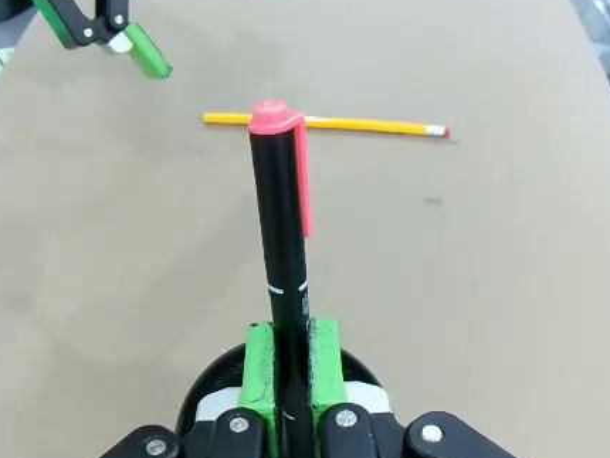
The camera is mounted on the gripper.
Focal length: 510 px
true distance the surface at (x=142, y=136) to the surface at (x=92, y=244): 9.7 cm
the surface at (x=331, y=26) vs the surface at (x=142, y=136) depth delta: 6.5 cm
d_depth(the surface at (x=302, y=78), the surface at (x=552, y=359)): 12.3 cm
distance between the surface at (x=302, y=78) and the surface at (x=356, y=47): 6.2 cm
